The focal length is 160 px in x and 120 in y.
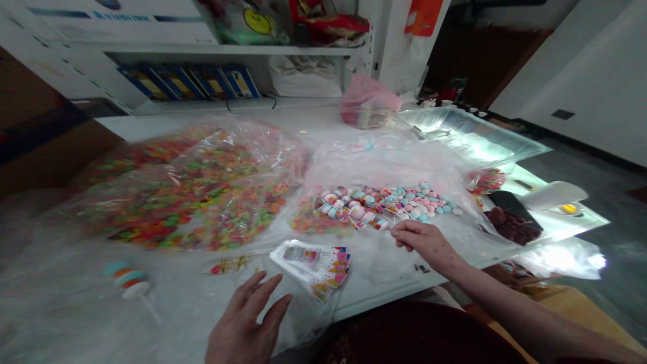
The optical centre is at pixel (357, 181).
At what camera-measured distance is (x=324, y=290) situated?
0.306 m

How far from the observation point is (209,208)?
42.3 centimetres

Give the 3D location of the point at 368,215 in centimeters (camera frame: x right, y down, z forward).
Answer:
(2.1, 8.4, 30.6)

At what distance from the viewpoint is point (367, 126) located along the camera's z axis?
78.9cm

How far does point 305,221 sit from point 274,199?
5.26 inches

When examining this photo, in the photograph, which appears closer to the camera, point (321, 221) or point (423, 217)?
point (321, 221)

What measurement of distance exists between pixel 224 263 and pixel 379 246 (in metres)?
0.328

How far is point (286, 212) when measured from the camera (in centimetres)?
43.3

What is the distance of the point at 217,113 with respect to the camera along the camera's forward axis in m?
0.852

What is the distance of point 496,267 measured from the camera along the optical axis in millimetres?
570

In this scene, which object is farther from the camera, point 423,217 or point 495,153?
point 495,153

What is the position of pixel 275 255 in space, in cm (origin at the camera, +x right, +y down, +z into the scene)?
(-17.7, 21.1, 34.9)

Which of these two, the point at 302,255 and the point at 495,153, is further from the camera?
the point at 495,153

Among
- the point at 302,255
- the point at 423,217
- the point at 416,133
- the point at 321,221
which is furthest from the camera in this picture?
the point at 416,133

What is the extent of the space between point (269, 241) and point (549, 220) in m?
0.725

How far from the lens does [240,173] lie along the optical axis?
484 millimetres

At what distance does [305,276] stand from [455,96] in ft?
5.462

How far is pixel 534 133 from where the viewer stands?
2.036 meters

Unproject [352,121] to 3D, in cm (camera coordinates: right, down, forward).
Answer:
(-2.3, -39.3, 79.7)

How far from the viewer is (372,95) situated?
733mm

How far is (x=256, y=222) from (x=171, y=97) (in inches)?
44.89

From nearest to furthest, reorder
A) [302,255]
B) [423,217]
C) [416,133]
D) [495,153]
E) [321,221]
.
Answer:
[302,255]
[321,221]
[423,217]
[416,133]
[495,153]

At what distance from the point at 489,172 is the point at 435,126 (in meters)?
0.474
